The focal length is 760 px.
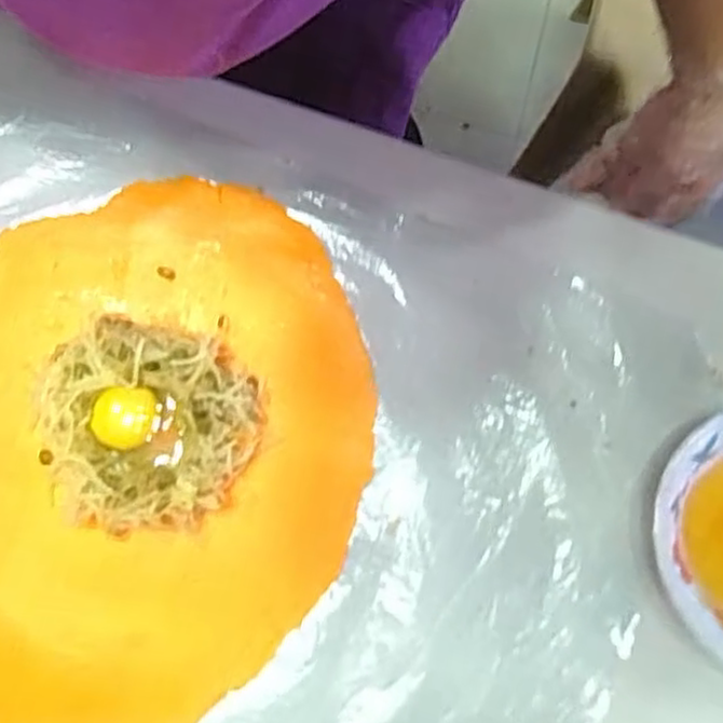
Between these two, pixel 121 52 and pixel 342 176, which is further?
pixel 342 176

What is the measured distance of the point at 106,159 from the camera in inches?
16.14

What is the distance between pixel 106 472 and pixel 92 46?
196mm

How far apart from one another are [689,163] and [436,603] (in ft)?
1.00

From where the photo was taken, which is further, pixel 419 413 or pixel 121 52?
pixel 419 413

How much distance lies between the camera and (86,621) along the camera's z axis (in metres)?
0.38

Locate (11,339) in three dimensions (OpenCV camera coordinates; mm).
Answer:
(-183, -13, 398)

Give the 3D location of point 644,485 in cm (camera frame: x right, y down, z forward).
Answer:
(14.3, 6.1, 39.4)

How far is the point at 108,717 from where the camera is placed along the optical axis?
37.5 centimetres

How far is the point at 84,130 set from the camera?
1.349 ft

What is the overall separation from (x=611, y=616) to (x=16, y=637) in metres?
0.28

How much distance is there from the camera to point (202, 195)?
405 millimetres

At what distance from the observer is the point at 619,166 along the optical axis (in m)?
0.50

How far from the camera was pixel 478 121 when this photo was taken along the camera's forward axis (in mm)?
1196

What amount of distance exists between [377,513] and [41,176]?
25.6 centimetres

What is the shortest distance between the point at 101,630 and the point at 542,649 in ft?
0.69

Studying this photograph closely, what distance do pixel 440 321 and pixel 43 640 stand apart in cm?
24.7

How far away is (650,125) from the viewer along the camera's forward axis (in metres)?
0.48

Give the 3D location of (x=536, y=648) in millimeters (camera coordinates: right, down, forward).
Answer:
(84, 135, 382)

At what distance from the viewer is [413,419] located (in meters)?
0.39
